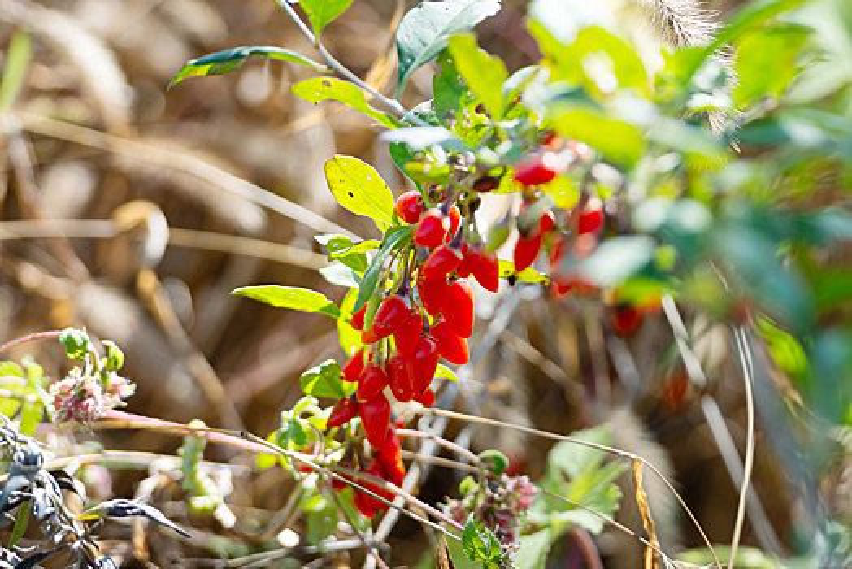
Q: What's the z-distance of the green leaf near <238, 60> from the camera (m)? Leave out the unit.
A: 0.335
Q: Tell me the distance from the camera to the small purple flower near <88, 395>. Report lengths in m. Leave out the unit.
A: 0.372
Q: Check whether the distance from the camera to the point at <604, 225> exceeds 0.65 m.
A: nope
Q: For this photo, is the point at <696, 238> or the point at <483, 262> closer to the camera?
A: point at <696, 238>
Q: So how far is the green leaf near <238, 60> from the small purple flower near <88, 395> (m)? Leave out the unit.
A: 0.109
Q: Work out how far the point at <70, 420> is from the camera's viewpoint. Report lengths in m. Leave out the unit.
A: 0.372
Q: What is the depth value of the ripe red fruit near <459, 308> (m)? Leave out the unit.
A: 0.330
